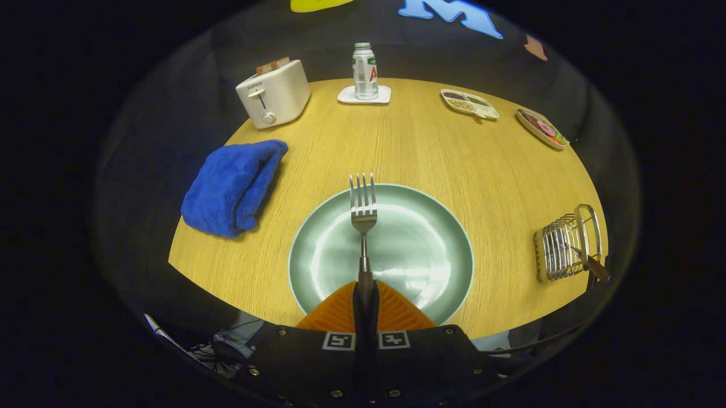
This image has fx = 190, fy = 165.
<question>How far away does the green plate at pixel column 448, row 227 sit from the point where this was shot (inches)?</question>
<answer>About 7.5 inches.</answer>
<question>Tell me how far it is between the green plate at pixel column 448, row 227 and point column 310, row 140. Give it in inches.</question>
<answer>About 11.0 inches.</answer>
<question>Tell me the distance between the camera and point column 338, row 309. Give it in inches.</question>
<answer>About 3.8 inches.</answer>
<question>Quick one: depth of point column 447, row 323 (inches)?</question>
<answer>About 6.2 inches.</answer>
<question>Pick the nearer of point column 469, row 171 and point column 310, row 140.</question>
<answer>Point column 469, row 171.</answer>
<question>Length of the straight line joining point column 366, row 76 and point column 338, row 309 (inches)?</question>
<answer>About 17.7 inches.</answer>
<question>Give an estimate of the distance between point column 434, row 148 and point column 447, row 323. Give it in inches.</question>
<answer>About 11.6 inches.</answer>
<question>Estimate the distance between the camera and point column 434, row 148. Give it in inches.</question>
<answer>About 11.1 inches.</answer>
